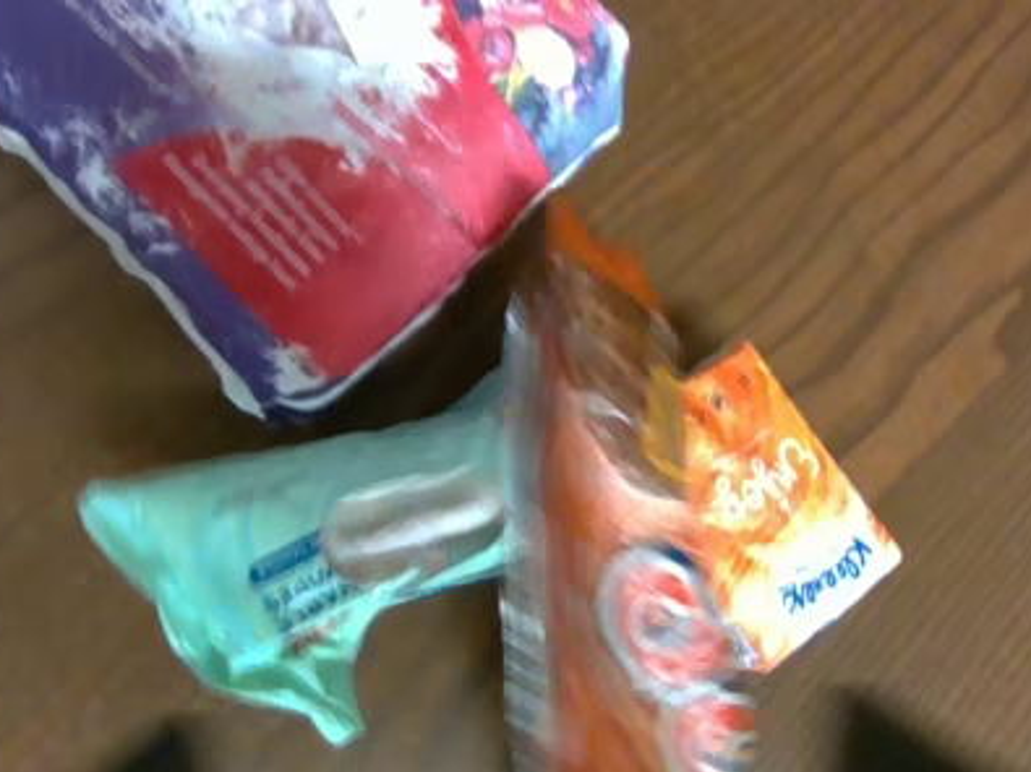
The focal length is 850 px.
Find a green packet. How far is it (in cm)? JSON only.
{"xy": [275, 543], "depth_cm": 18.7}
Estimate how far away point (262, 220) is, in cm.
18.1
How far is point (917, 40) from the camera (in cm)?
28.5
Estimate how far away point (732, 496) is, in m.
0.217
